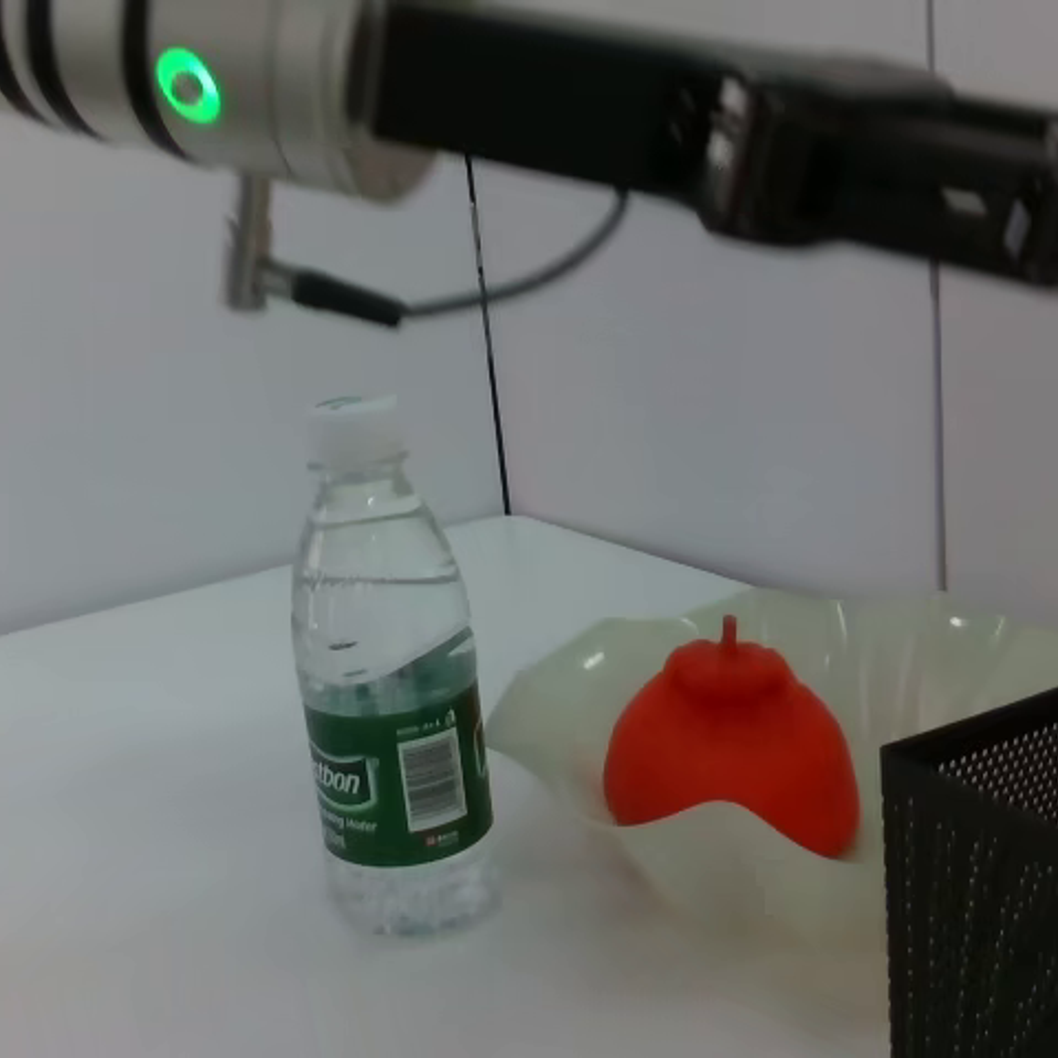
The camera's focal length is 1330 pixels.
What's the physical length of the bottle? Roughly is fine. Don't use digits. One hundred seventy-six millimetres.
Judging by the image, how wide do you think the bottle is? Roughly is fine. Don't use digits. Fifty-eight millimetres.
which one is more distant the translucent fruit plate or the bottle The translucent fruit plate.
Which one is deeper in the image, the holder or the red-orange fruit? The red-orange fruit.
